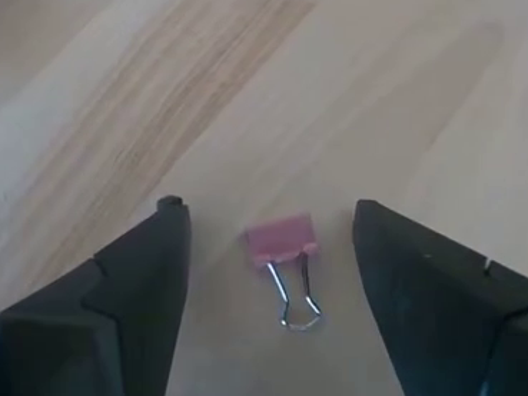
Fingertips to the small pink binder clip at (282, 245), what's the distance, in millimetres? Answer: 2 mm
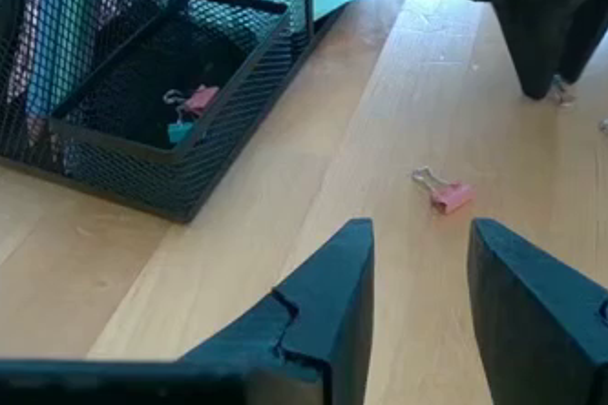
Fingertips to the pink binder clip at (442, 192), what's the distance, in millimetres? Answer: 135 mm
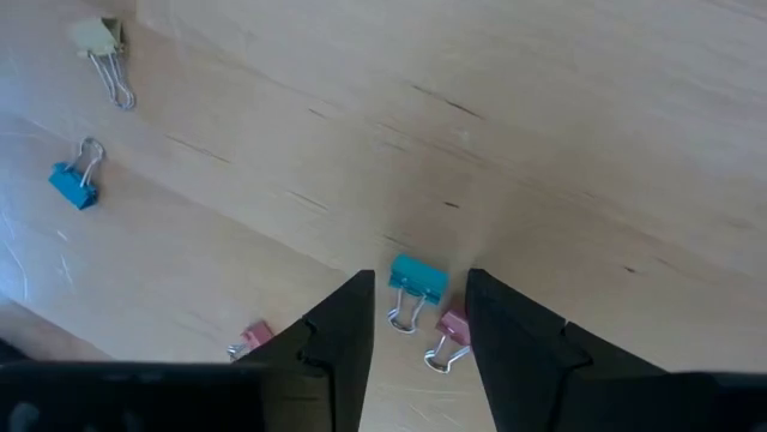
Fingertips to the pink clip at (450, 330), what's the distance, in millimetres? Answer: 14 mm
